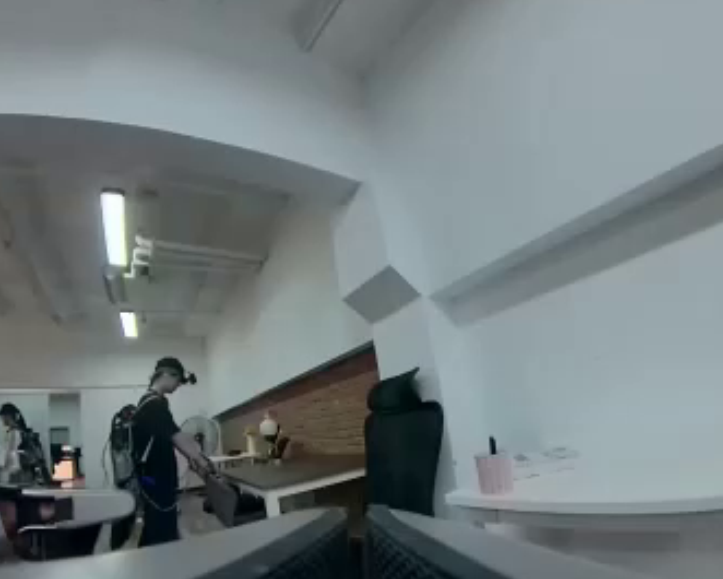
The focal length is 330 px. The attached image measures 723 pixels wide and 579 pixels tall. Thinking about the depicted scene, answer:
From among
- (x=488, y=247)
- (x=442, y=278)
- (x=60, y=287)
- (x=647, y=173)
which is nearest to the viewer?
(x=647, y=173)

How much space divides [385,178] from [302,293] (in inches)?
51.94

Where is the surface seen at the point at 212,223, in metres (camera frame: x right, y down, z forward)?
(-1.586, -0.736, 3.421)

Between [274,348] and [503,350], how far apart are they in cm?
233.9

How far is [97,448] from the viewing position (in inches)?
170.63

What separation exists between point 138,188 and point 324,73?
5.571 feet

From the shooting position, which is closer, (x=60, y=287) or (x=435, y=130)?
(x=435, y=130)

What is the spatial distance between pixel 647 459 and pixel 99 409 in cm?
691.8

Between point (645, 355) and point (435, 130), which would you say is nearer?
point (645, 355)

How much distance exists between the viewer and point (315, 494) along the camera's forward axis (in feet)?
7.95

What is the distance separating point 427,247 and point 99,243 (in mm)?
3842

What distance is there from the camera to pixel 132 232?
2.85 metres

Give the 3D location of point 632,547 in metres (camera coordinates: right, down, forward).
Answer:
(0.922, 0.820, 0.699)

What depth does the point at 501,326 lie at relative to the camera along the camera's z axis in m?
1.33

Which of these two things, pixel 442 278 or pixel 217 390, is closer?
pixel 442 278

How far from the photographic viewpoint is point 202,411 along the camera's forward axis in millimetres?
5484

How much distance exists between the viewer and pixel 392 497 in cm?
118.6

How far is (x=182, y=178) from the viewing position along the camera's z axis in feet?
8.87

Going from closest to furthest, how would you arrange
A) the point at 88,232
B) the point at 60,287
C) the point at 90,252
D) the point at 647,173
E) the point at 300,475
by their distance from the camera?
the point at 647,173
the point at 300,475
the point at 88,232
the point at 90,252
the point at 60,287

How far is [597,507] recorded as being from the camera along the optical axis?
1.444ft

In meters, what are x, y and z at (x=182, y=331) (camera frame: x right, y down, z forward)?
(-3.318, 0.687, 5.659)

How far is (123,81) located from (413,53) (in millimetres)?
1518

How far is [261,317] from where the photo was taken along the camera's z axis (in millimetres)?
3533
